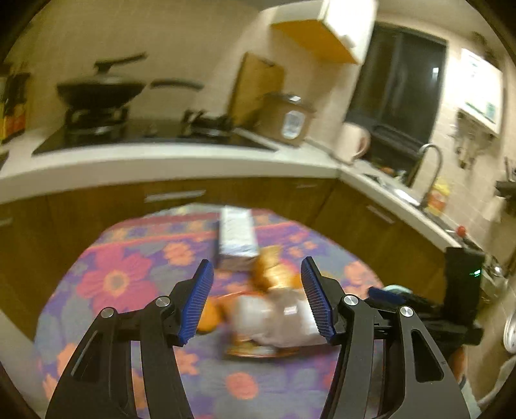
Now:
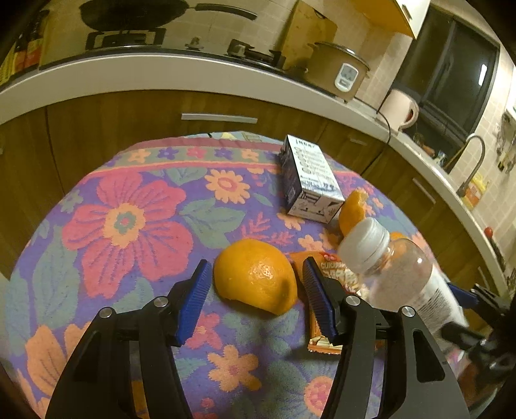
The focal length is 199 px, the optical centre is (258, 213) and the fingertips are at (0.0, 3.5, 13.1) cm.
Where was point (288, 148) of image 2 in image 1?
[221, 219]
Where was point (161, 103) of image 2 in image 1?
[129, 191]
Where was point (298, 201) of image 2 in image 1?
[225, 260]
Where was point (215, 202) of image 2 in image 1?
[171, 266]
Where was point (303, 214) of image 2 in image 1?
[231, 268]
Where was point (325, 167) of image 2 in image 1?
[248, 230]
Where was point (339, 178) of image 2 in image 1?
[273, 231]
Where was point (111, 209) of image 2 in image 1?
[107, 274]
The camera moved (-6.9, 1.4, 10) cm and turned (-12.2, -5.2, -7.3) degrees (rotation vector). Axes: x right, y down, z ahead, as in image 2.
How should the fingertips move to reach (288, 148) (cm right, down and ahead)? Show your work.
In image 1: (221, 219)
Lens distortion: small
Without the rotation = (221, 219) rotated by (12.2, 5.2, 7.3) degrees = (241, 173)
Disparity in x = 241 - 288 = -47 px
Pixels from centre = 241 - 258 = -17 px
Depth = (focal length * move right - pixels from centre * move ahead) / disparity = (199 * (-6.9) - (-17) * 10) / (-47) = (-1373.1 - (-170)) / (-47) = -1203.1 / (-47) = 25.6 cm
Right of the camera ~ 4.0 cm
Down from the camera ~ -8.8 cm
Offset = (right, down, depth) - fingertips = (4.0, -8.8, 25.6) - (0.0, 3.5, 13.1) = (4.0, -12.3, 12.5) cm
Between the fingers? no
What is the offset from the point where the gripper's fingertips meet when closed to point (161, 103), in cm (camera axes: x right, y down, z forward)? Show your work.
In image 1: (129, 191)
Lens distortion: too large to triangulate
Estimated depth ~ 23.3 cm
Right of the camera ~ -14.2 cm
Down from the camera ~ -16.2 cm
Offset = (right, down, depth) - fingertips = (-14.2, -16.2, 23.3) - (0.0, 3.5, 13.1) = (-14.2, -19.7, 10.2) cm
Between the fingers? no
